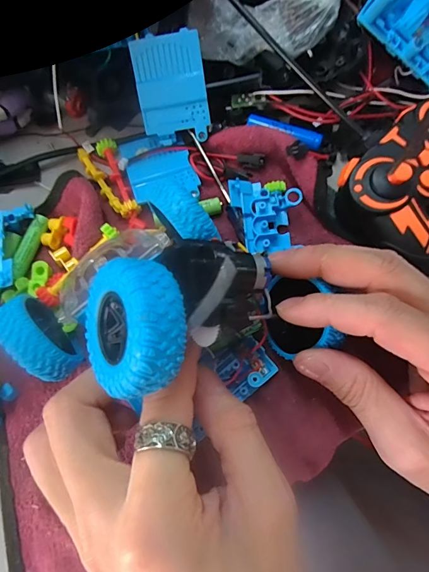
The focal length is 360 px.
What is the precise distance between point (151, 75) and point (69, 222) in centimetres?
10.4

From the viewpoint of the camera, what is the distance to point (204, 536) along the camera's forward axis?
0.382 ft

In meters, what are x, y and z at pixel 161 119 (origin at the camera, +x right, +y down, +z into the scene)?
(-0.034, -0.107, 0.234)

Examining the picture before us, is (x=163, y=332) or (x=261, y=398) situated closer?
(x=163, y=332)

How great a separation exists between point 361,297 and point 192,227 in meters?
0.09

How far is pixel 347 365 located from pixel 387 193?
9.8cm

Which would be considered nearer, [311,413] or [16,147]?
[311,413]

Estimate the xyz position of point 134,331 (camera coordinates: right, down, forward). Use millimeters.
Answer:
(-24, 14, 109)

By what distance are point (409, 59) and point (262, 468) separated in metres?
0.24

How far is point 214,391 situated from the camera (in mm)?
161

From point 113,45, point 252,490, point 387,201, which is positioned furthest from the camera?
point 113,45

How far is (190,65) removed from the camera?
0.22 meters

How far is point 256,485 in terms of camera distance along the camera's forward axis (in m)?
0.14

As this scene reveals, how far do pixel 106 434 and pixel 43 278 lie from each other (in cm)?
11.6

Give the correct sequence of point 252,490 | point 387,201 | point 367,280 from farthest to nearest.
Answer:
point 387,201 → point 367,280 → point 252,490

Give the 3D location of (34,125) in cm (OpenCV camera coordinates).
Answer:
(-12.8, -11.4, 25.8)

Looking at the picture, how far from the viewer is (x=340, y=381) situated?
16.8cm

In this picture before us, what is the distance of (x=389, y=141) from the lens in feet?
0.69

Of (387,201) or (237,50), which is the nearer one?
(387,201)

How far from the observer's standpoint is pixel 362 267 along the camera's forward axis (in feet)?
0.53

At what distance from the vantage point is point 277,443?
7.65 inches

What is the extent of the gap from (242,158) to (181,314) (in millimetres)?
154

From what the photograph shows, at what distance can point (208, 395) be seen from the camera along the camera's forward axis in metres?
0.16
